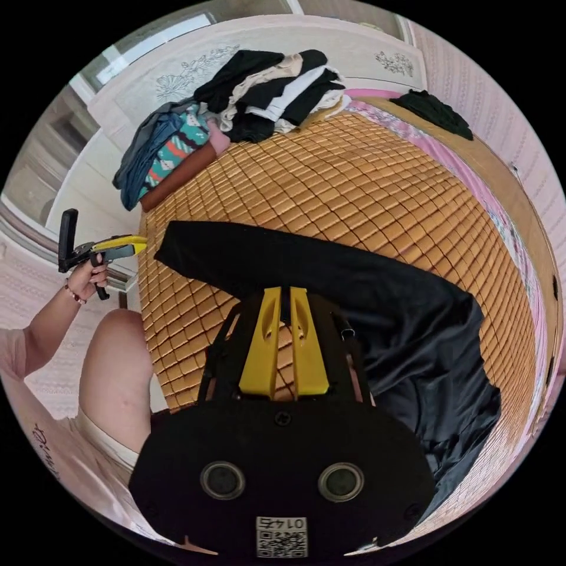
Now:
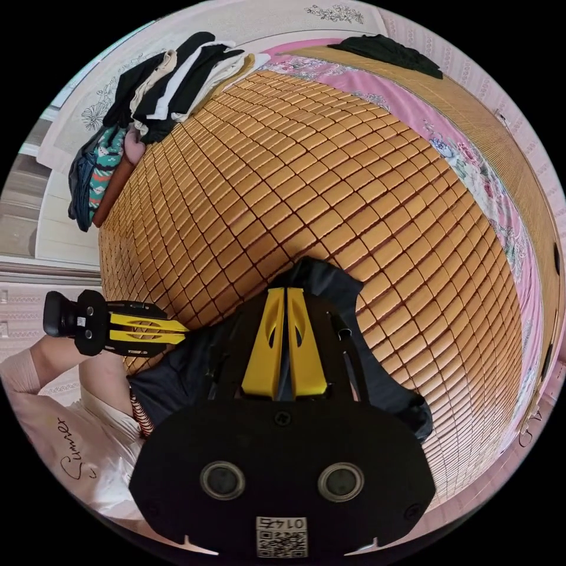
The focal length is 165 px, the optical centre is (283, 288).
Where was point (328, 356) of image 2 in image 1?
on the gripper
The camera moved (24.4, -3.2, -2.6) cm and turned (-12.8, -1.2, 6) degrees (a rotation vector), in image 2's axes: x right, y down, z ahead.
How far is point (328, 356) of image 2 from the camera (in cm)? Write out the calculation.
In image 1: it moves with the camera, so can't triangulate
Depth ≈ 6.9 cm
